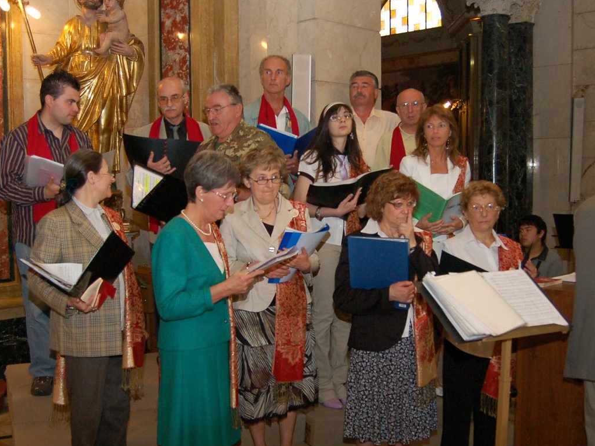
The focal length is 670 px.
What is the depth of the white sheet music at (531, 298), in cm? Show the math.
Endpoints: (483, 274), (568, 325)
Actual span ≈ 39.2 cm
Span in the image = √((568 - 483)² + (325 - 274)²) = 99 px
Depth = focal length · actual span / span in the image = 670 · 39.2 / 99 = 265.3 cm
